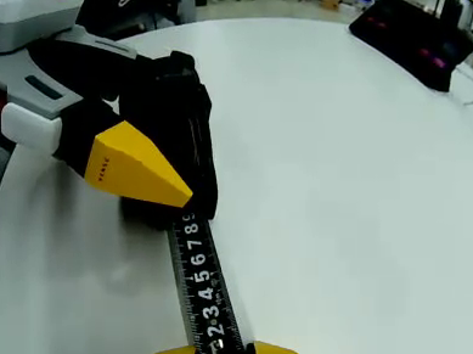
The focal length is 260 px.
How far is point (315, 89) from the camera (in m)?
0.231
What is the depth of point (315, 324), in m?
0.127
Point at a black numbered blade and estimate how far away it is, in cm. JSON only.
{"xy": [203, 293], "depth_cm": 11.8}
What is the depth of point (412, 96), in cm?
23.8
